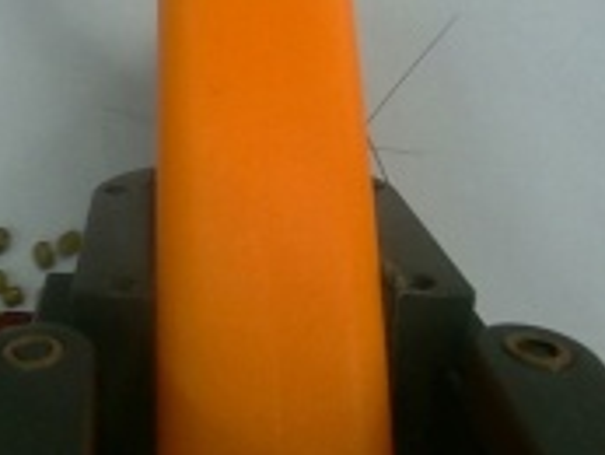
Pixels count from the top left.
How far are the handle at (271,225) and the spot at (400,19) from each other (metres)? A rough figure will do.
0.10 meters.

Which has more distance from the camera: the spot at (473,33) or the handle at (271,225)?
The spot at (473,33).

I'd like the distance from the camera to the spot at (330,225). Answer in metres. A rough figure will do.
0.08 meters.

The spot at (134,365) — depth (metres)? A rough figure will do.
0.08 meters.

